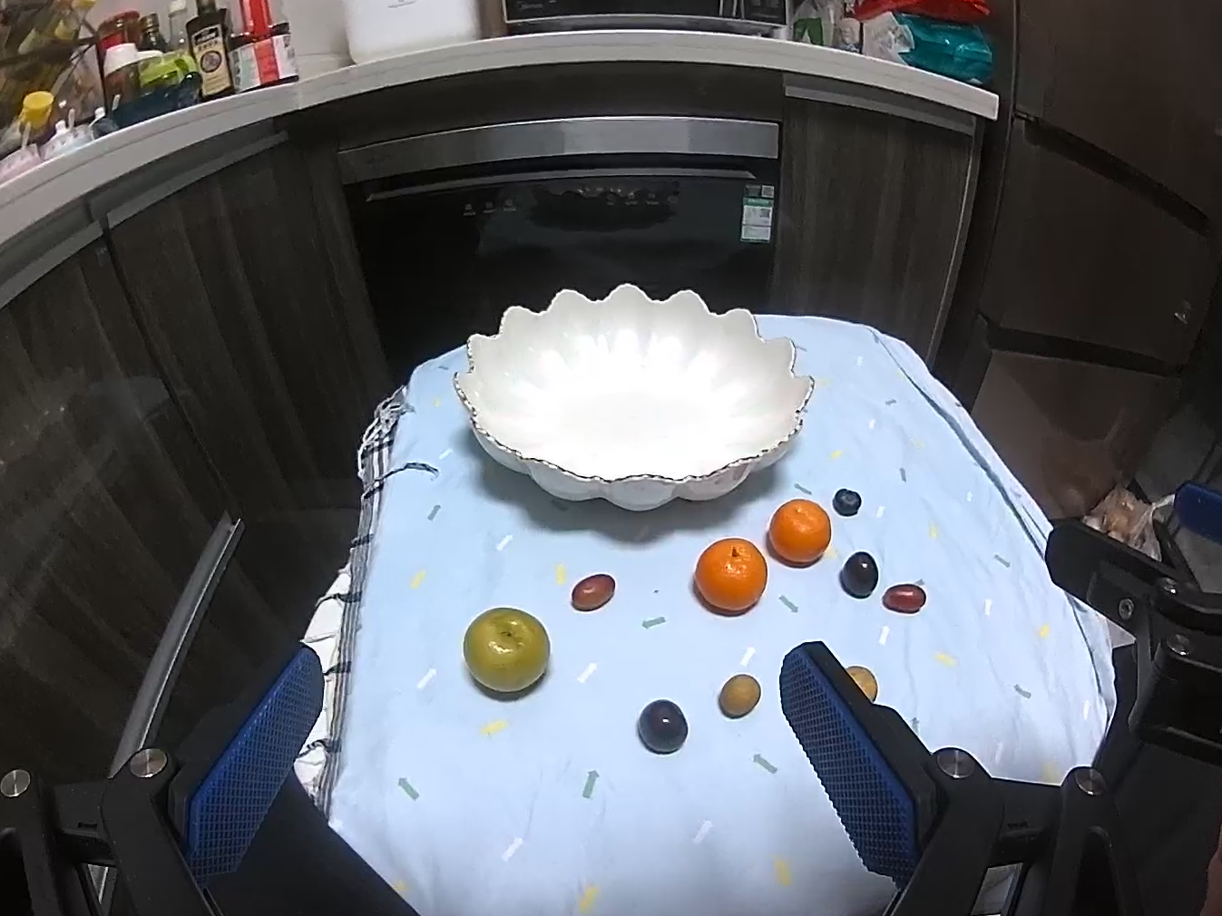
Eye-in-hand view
**Need the farther of the green apple at [506, 649] and the empty white scalloped bowl at [727, 360] from the camera.**
empty white scalloped bowl

**Need the farther of the light blue cloth at [558, 849] and the blueberry at [847, 502] from the camera.**
blueberry

**What distance separates the light blue cloth at [558, 849] from the empty white scalloped bowl at [727, 360]? In cm, please. Leave out the unit.**
42.6

**10 centimetres of clearance, enough for the green apple at [506, 649]?**
yes

